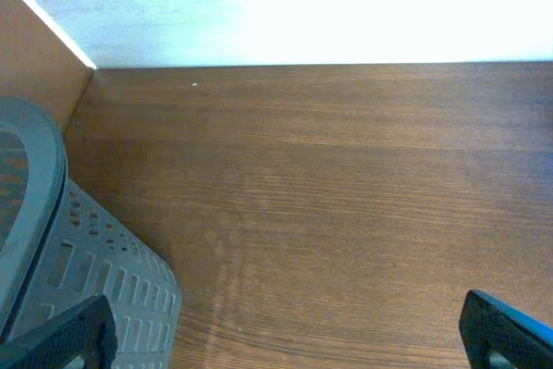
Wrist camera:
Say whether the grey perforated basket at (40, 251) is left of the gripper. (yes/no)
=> Yes
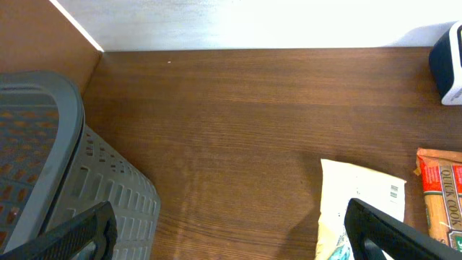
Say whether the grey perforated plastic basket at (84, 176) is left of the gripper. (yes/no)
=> Yes
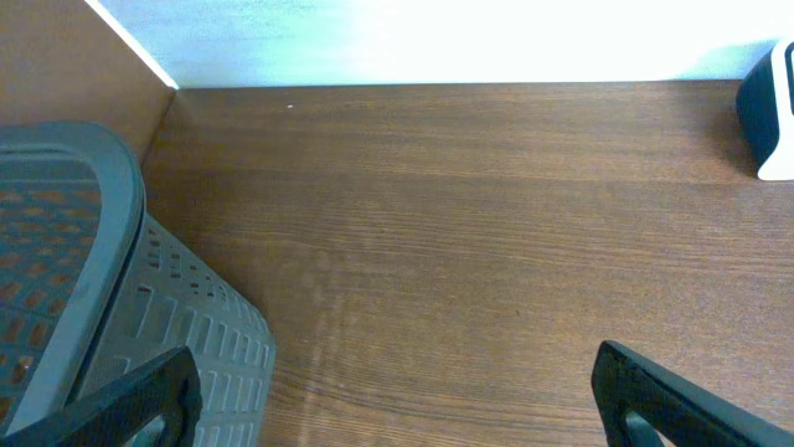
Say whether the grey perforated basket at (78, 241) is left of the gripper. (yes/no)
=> Yes
